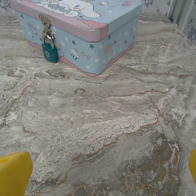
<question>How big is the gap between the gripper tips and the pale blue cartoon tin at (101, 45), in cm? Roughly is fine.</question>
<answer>16</answer>
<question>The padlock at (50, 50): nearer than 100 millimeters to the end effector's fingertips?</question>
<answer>No</answer>
